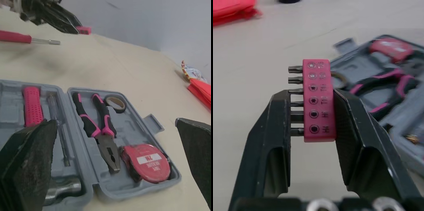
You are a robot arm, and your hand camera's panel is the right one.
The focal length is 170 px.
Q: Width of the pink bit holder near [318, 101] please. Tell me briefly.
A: The real-world width of the pink bit holder near [318, 101] is close to 15mm.
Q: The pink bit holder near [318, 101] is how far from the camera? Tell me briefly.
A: The range from the camera to the pink bit holder near [318, 101] is 86mm.
